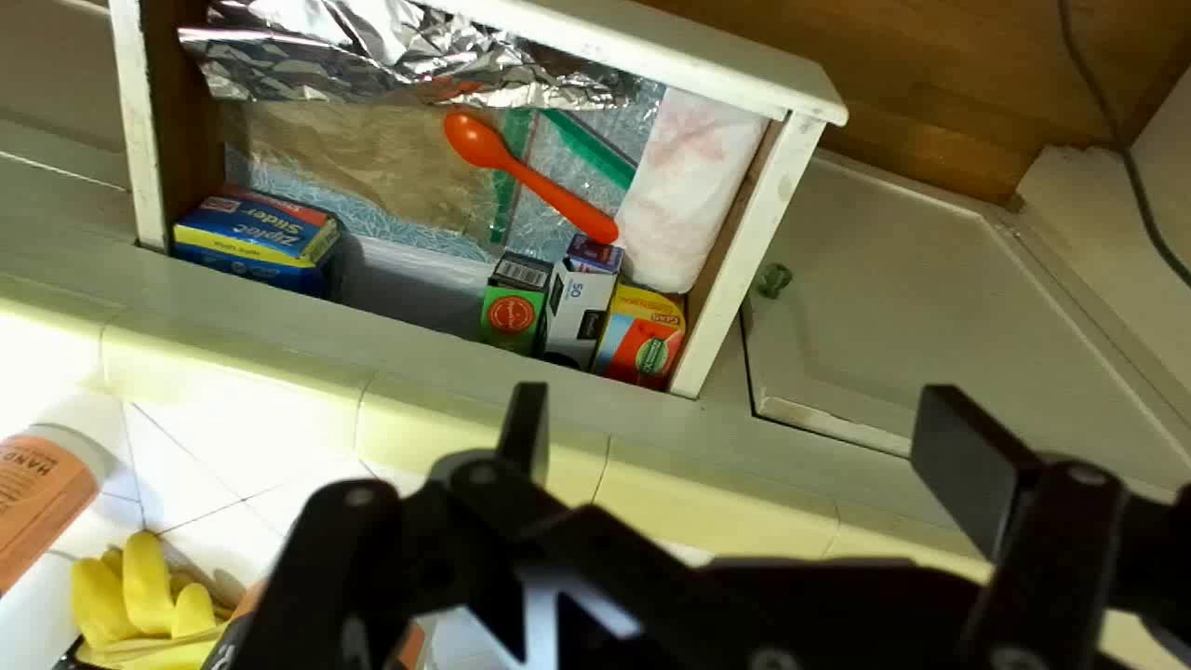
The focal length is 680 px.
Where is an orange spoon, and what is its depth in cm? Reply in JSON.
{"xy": [549, 190], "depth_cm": 53.0}
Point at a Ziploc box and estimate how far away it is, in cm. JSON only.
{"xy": [256, 236], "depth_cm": 51.6}
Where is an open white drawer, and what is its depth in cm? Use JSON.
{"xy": [642, 38], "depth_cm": 38.5}
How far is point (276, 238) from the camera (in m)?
0.522
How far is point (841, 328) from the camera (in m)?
0.652
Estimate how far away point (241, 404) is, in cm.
42.1
